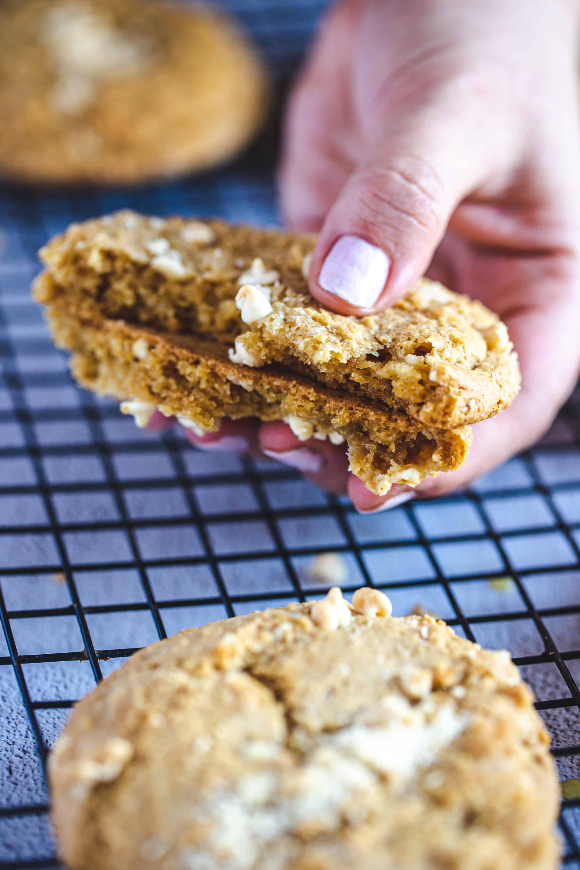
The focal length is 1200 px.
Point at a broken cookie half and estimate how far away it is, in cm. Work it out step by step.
Pixel: (271, 344)
Opposite edges: (38, 278), (504, 406)
Apparent size = sqrt((504 - 38)^2 + (406 - 278)^2) = 483 px
Real size: about 9.0 cm
Depth = focal length * real size / apparent size = 1200 * 9.0 / 483 = 22.4 cm
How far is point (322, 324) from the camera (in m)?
0.211
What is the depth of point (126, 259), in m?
0.231
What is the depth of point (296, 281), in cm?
22.5
